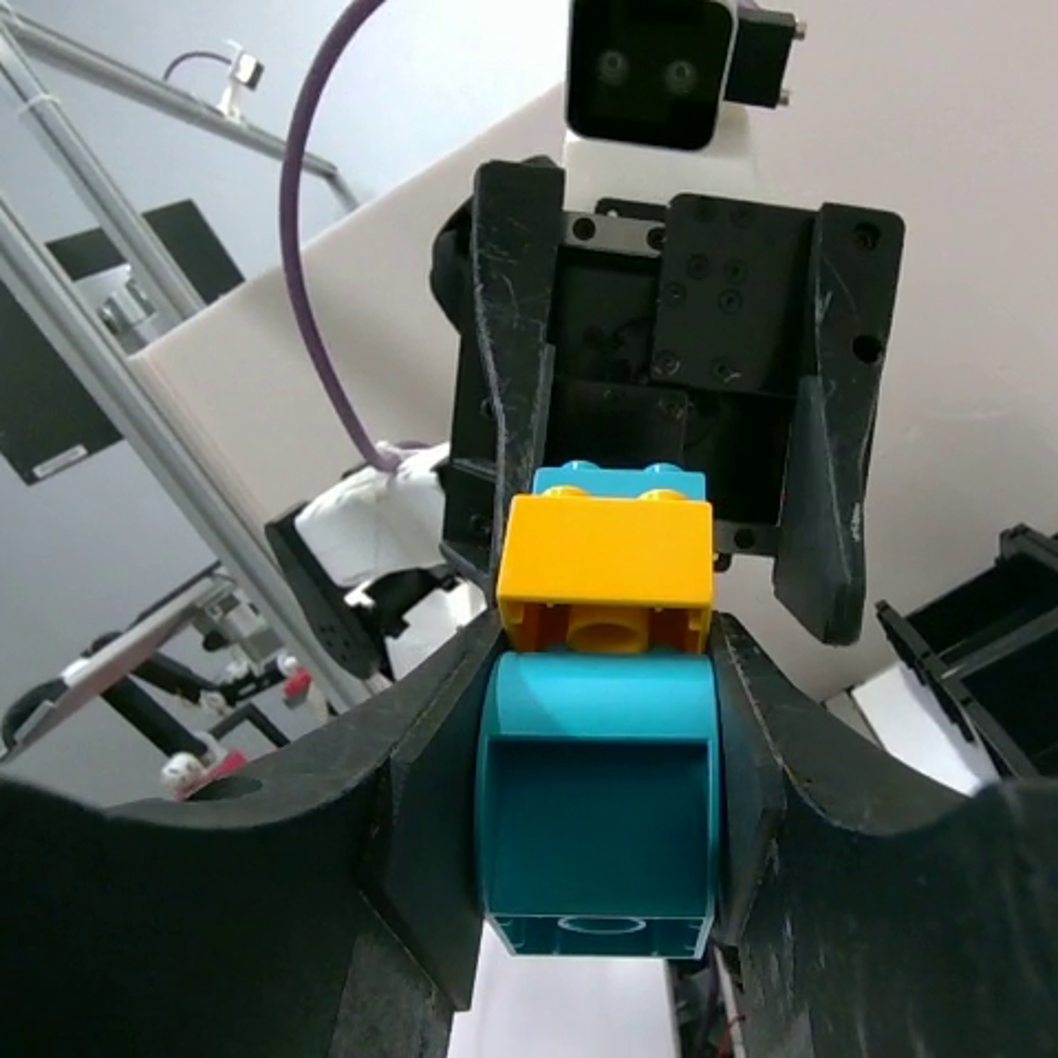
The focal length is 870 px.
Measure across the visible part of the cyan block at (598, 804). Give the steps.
Physical size ≈ 4.4 cm
Edges: (595, 954), (601, 656)
Size in pixels = sqrt((601 - 595)^2 + (954 - 656)^2) = 298 px
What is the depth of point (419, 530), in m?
0.453
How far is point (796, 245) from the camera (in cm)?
22.9
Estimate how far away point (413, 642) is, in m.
0.534
